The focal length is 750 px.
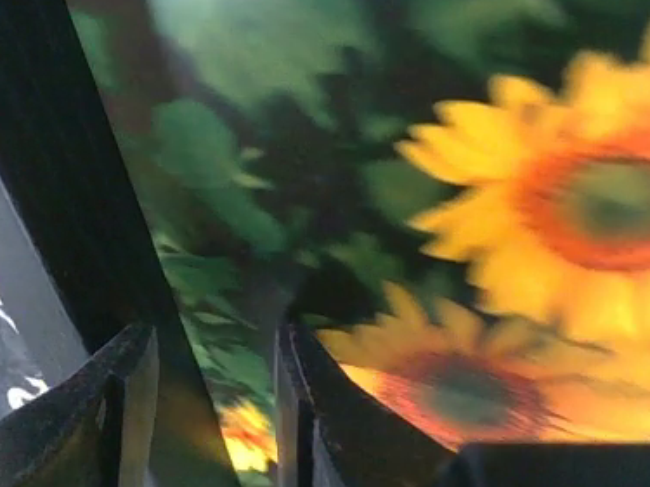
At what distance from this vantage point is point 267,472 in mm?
194

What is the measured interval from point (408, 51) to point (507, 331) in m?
0.051

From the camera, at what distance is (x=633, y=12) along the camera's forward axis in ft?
0.279

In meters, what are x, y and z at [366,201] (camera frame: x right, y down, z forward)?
(0.006, -0.006, 0.119)

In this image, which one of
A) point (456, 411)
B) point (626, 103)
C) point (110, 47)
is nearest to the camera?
point (626, 103)

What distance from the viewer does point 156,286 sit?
157mm

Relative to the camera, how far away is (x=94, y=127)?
134 mm

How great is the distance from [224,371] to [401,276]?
6.2cm

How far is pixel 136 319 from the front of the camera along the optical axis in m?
0.157

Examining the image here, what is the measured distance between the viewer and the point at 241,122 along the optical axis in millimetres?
118

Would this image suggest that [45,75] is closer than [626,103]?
No

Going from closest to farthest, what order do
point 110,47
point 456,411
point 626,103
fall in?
point 626,103 → point 110,47 → point 456,411

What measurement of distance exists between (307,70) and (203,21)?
0.017m

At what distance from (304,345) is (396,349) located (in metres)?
0.021

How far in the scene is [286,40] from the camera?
10.5 centimetres

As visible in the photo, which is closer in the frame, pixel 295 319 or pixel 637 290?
pixel 637 290

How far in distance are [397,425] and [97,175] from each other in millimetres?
78

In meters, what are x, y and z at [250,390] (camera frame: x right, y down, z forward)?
(-0.017, 0.034, 0.171)

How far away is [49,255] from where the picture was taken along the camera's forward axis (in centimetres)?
13.8

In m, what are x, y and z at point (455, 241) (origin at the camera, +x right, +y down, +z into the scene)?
(0.019, 0.000, 0.117)

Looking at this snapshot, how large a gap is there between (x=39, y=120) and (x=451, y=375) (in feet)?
0.283

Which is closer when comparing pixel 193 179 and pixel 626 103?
pixel 626 103

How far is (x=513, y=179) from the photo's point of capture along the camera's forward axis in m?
0.105
